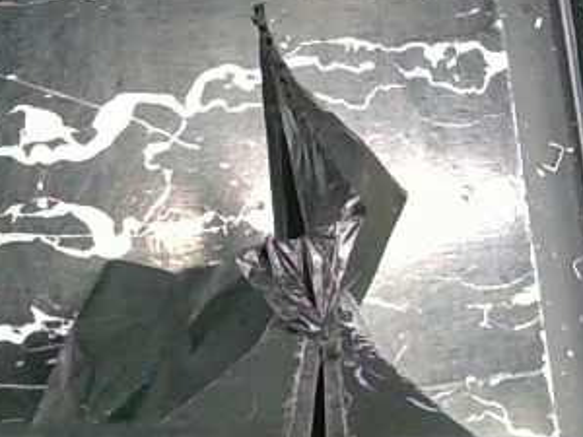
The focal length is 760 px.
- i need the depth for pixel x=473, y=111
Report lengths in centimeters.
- 33.2 cm
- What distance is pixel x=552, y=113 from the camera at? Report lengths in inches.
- 14.0 in
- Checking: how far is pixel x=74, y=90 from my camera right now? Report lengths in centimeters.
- 30.4 cm
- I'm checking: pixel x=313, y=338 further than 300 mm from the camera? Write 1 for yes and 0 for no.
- 0
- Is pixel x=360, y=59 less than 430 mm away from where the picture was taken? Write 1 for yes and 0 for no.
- 1
